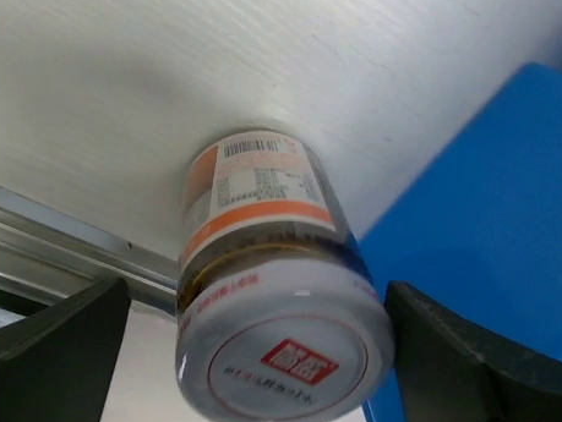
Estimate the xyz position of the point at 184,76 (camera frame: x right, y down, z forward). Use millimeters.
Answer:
(-35, -49, 175)

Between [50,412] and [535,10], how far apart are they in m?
0.20

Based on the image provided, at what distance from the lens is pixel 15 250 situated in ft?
0.70

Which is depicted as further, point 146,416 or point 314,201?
point 146,416

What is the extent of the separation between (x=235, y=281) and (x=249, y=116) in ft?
0.28

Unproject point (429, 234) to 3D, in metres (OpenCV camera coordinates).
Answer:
(0.058, 0.009, 0.188)

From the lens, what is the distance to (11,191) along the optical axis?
7.60 inches

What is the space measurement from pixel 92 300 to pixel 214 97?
92 mm

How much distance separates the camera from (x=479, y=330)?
0.10 metres

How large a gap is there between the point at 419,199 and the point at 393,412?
0.09m

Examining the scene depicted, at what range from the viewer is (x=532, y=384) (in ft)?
0.23

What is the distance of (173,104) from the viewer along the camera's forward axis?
181mm

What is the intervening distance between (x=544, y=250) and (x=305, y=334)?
7.6cm

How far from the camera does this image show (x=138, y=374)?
10.06 inches

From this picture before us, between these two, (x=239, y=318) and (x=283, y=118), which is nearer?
(x=239, y=318)

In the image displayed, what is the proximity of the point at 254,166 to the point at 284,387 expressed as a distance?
0.233ft

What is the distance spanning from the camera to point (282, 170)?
16.0 cm

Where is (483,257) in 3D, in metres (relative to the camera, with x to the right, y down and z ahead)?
(0.066, 0.015, 0.158)

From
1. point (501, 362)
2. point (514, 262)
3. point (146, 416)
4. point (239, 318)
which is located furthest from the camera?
point (146, 416)

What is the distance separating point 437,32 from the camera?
18.0 cm

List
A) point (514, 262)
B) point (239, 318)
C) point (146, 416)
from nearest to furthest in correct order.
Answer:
1. point (239, 318)
2. point (514, 262)
3. point (146, 416)

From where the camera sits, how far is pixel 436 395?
0.10 m

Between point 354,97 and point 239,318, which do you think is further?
point 354,97
